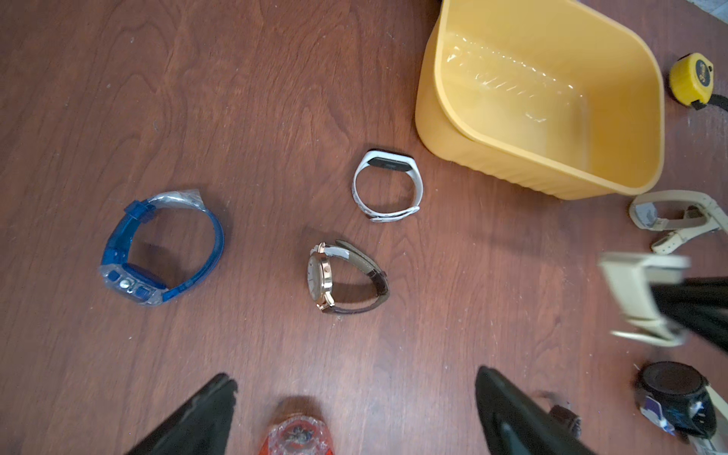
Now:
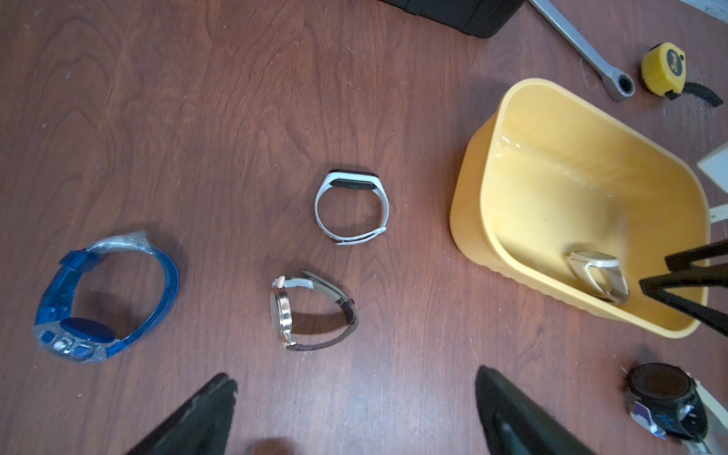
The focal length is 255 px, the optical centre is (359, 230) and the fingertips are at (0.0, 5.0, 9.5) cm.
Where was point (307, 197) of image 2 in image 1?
[345, 173]
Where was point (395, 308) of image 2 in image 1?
[422, 286]
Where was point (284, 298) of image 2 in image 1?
[325, 263]
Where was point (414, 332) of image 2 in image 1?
[438, 310]
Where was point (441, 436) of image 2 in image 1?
[458, 412]
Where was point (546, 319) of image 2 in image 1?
[564, 310]
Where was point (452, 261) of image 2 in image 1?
[477, 247]
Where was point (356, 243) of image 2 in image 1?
[389, 220]
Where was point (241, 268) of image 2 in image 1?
[281, 234]
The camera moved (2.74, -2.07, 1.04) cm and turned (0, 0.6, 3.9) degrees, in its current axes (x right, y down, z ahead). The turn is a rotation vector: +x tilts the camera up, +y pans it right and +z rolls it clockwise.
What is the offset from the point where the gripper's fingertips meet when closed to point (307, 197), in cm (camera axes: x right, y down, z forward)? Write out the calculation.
In image 1: (345, 173)
Lens distortion: small
With the camera's turn undone = (345, 173) rotated by (0, -0.6, -3.9) degrees = (338, 174)
Parallax in x = 338 − 307 = 31 px
Pixels from centre = 338 − 359 = -21 px
Depth = (focal length × move right − pixels from centre × move ahead) / parallax = (255 × 2.74 − (-21) × 1.04) / 31 = (698.7 − (-21.84)) / 31 = 720.54 / 31 = 23.2 cm
Right of the camera = (x − centre x) × depth / focal length = (307 − 359) × 23.2 / 255 = -4.7 cm
Down from the camera = (y − centre y) × depth / focal length = (197 − 230) × 23.2 / 255 = -3.0 cm
Offset = (right, down, depth) − fingertips = (-4.7, -3.0, 23.2) − (0.0, 5.0, 9.5) = (-4.7, -8.0, 13.7) cm
Would the fingertips close on that exact spot? no
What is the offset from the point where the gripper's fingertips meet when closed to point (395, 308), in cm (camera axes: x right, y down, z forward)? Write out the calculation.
In image 1: (422, 286)
Lens distortion: small
With the camera's turn undone = (422, 286) rotated by (0, -0.6, -3.9) degrees = (423, 282)
Parallax in x = 423 − 395 = 28 px
Pixels from centre = 423 − 359 = 64 px
Depth = (focal length × move right − pixels from centre × move ahead) / parallax = (255 × 2.74 − 64 × 1.04) / 28 = (698.7 − 66.56) / 28 = 632.14 / 28 = 22.6 cm
Right of the camera ≈ 3.2 cm
Down from the camera ≈ 6.5 cm
Offset = (right, down, depth) − fingertips = (3.2, 6.5, 22.6) − (0.0, 5.0, 9.5) = (3.2, 1.5, 13.1) cm
Would the fingertips close on that exact spot? no
